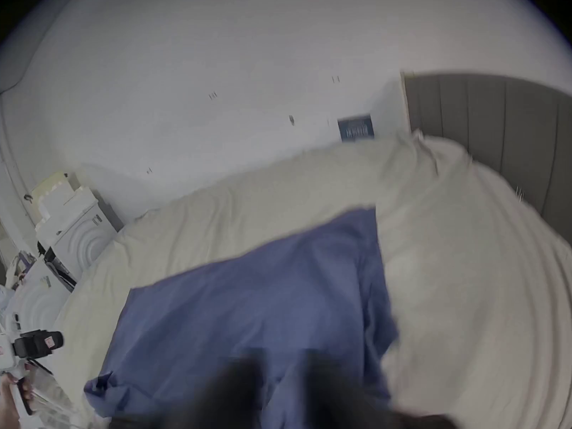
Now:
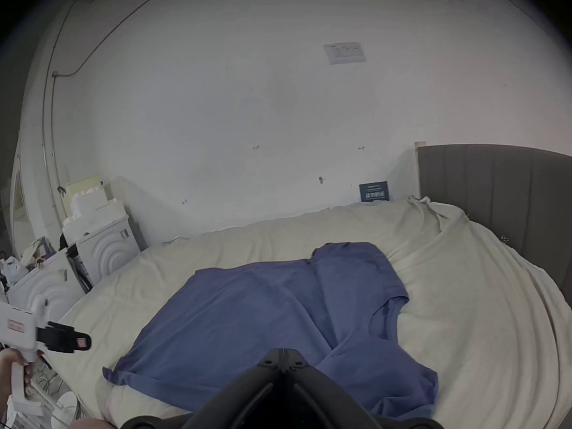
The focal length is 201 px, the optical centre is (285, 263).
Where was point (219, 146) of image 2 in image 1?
[172, 103]
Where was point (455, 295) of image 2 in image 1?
[462, 272]
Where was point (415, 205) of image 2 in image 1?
[405, 143]
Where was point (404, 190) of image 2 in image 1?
[391, 125]
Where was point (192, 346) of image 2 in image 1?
[148, 349]
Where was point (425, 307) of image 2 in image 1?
[422, 288]
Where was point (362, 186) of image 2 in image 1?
[341, 123]
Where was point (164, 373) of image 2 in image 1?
[128, 382]
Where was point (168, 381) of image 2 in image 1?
[131, 392]
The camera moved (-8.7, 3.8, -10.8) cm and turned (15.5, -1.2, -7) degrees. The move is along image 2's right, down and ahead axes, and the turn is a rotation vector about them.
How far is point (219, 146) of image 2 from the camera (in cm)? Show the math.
Match in image 1: (172, 103)
Lens distortion: too large to triangulate
Estimated depth ~ 110.9 cm
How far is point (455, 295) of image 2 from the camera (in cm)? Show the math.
Match in image 1: (462, 272)
Lens distortion: too large to triangulate
Estimated depth ~ 30.5 cm
